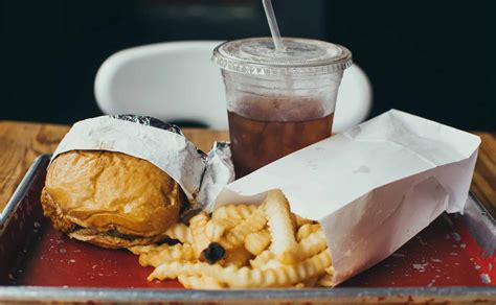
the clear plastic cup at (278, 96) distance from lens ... 26 inches
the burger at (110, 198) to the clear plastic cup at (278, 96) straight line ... 6 inches
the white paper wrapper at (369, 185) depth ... 24 inches
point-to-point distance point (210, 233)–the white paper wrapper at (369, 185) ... 4 inches
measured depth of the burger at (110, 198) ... 24 inches
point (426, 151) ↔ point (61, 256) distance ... 10 inches
